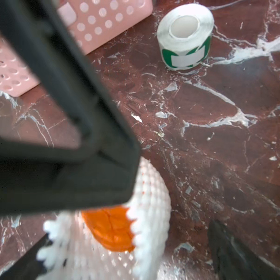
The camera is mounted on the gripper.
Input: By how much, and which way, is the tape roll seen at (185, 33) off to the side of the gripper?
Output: 1.8 in to the right.
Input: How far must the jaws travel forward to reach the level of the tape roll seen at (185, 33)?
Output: 4.9 in.
